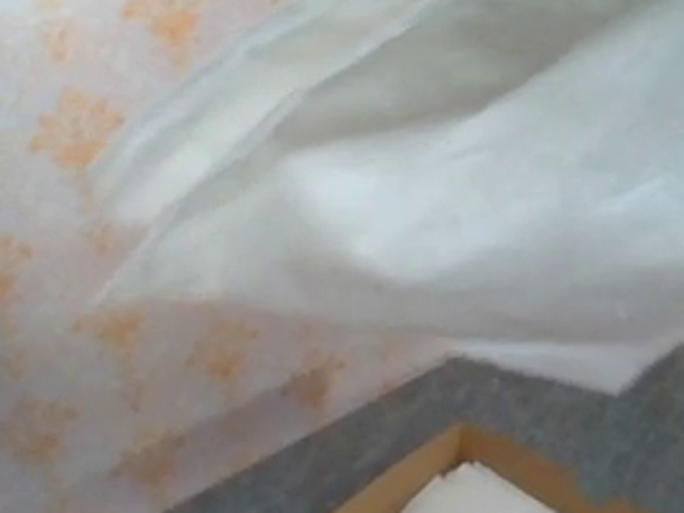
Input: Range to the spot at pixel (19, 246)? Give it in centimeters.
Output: 59.8
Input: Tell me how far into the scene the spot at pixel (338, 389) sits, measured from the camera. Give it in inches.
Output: 31.7
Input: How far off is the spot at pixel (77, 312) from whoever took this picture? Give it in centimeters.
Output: 63.9
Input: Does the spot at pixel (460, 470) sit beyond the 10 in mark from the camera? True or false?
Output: true
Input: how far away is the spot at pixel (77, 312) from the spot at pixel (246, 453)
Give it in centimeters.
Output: 19.8
